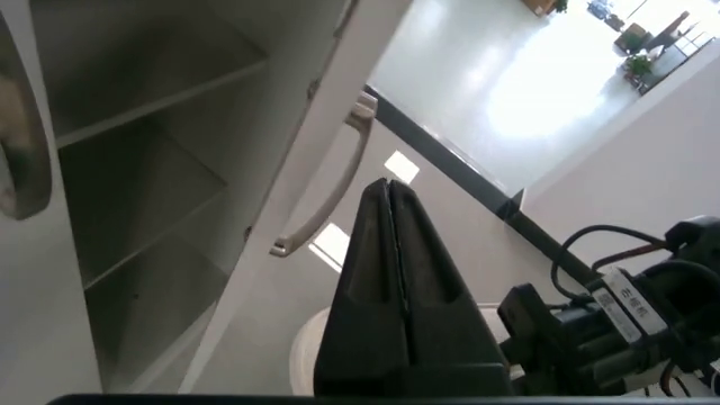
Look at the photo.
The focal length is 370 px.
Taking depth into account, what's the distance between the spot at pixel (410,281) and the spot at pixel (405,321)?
The straight-line distance between the spot at pixel (410,281) and the spot at pixel (405,321) is 9 mm.
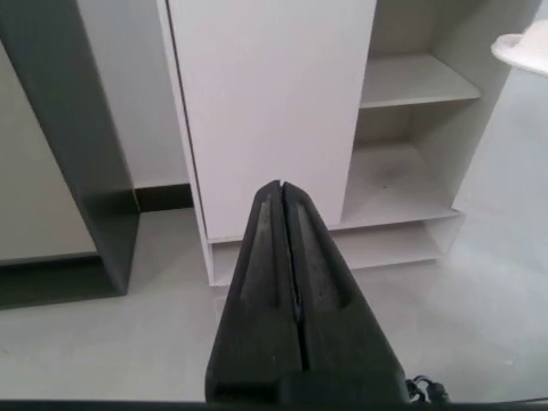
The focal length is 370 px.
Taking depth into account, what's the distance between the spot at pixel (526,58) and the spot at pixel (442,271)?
The straight-line distance between the spot at pixel (526,58) and the spot at pixel (442,271) is 631 mm.
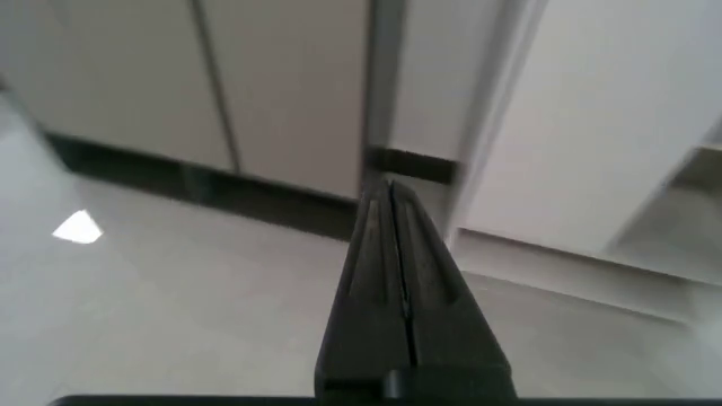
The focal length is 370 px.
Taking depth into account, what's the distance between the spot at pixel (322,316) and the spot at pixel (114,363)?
The straight-line distance between the spot at pixel (322,316) and the spot at pixel (114,363) is 410 mm.
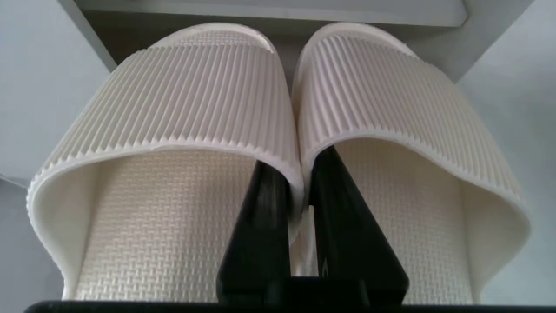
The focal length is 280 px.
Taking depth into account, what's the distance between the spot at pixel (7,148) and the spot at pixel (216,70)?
The straight-line distance between the spot at pixel (7,148) and the spot at pixel (216,70) is 359 mm.
